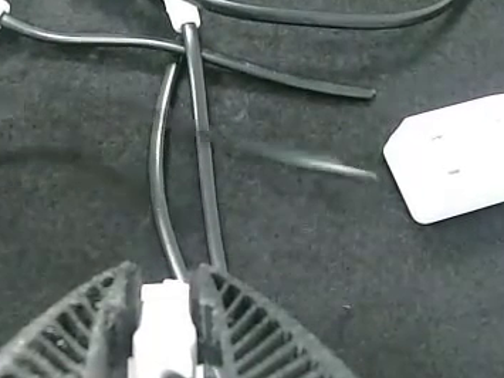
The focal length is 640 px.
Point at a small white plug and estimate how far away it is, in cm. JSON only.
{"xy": [162, 346], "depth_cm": 11.8}
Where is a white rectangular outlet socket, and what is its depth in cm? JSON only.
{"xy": [481, 154], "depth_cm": 19.0}
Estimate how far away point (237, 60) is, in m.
0.219
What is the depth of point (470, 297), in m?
0.192
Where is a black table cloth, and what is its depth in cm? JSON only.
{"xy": [503, 351], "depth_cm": 18.7}
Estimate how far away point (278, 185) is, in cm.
20.6
